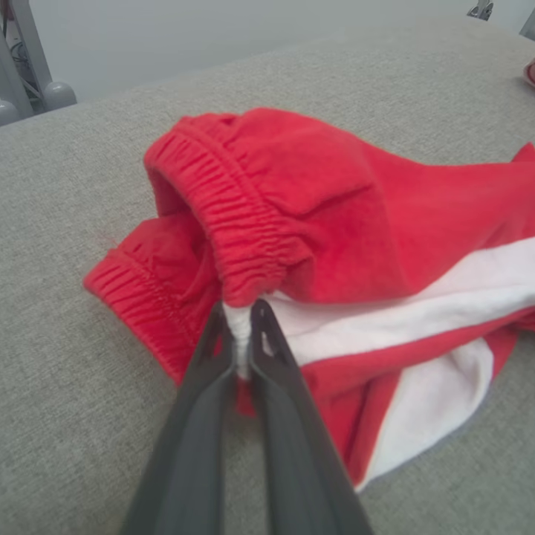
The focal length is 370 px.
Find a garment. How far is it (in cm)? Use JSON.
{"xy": [408, 258], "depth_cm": 11.8}
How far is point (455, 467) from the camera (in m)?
0.131
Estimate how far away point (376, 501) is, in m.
0.123
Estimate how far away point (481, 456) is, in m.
0.135
